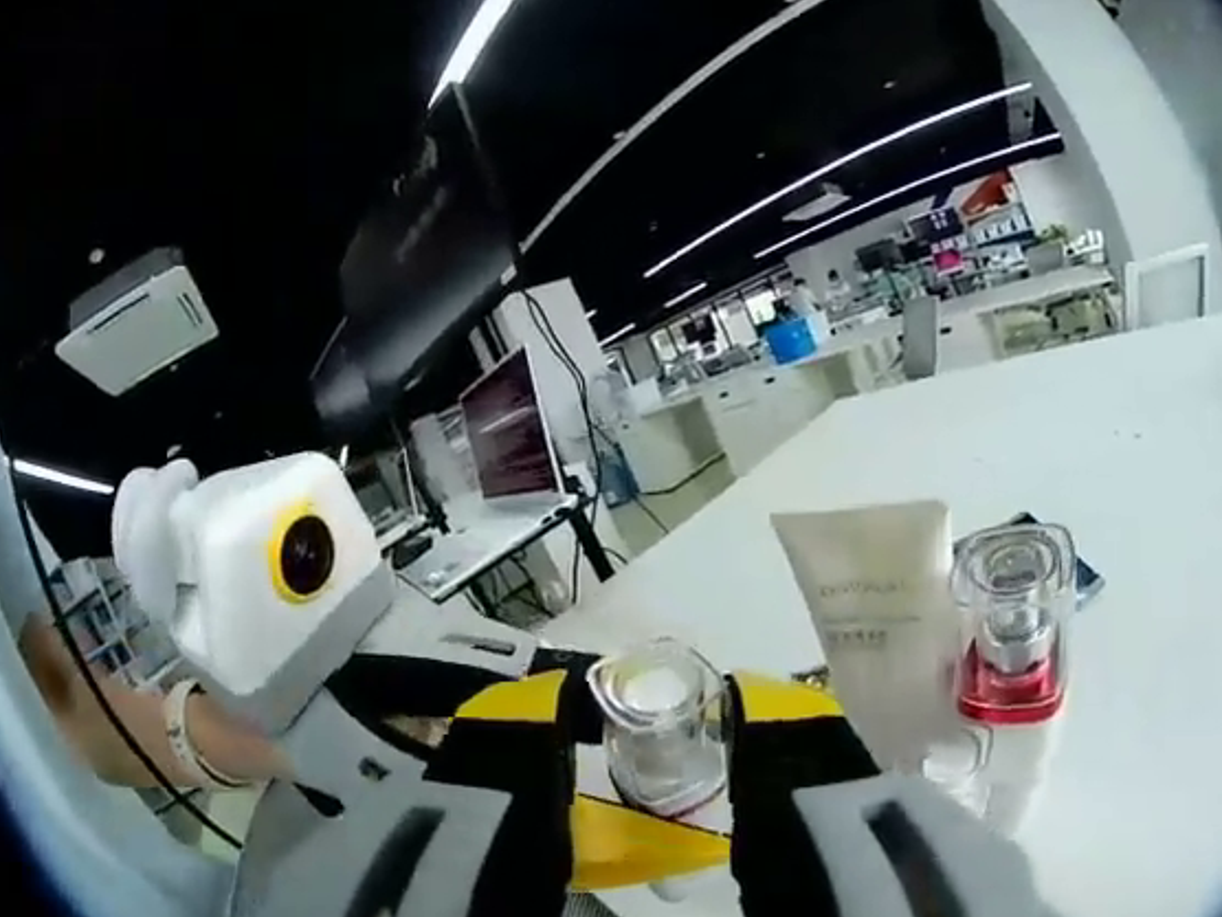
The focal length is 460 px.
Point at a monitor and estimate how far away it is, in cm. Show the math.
Location: (510, 443)
Opposite edges: (491, 370), (523, 494)
Size in the image = sqrt((523 - 491)^2 + (494 - 370)^2) = 128 px
Physical size: about 22.1 cm
Distance = focal length * physical size / size in the image = 460 * 22.1 / 128 = 79.4 cm
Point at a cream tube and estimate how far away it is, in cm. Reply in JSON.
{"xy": [871, 568], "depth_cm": 12.7}
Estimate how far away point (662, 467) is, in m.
3.806
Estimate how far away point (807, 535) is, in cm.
14.1
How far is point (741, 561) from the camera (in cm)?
55.6
